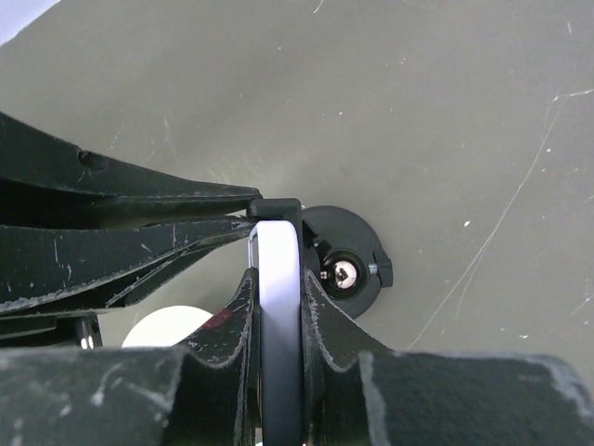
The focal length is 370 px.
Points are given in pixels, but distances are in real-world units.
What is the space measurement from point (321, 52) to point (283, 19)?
6.2 centimetres

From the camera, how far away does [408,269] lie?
35.2cm

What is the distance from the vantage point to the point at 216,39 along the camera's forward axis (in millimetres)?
416

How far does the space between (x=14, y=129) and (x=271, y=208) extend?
0.303 feet

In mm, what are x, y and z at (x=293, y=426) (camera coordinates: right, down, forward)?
(-1, 55, 99)

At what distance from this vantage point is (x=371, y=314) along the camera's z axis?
0.350 metres

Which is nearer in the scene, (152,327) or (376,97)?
(152,327)

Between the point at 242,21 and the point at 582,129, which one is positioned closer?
the point at 582,129

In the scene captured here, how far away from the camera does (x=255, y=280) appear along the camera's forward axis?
0.124 meters

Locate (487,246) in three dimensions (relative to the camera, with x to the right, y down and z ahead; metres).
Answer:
(0.182, 0.020, 0.345)

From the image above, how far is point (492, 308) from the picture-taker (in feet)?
1.105

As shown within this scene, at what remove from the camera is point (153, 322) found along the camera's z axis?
0.314 metres

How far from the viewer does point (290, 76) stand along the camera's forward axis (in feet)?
1.303

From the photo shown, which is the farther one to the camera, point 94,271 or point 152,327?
point 152,327

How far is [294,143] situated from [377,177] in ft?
0.307

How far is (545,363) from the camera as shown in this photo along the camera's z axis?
0.110 ft

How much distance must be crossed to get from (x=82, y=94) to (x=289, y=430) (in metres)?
0.468
